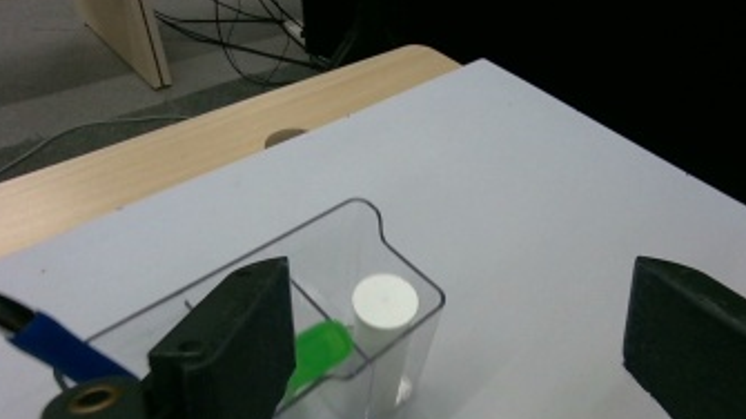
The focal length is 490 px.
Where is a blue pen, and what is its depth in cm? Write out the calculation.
Location: (36, 333)
Edges: (34, 355), (56, 322)
Apparent span = √((56 − 34)² + (355 − 322)²) = 40 px
Physical span ≈ 1.1 cm
Distance from the camera = focal length × physical span / apparent span = 490 × 1.1 / 40 = 13.5 cm
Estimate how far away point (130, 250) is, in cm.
30.4
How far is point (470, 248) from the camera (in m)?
0.34
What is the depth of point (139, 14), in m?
1.33
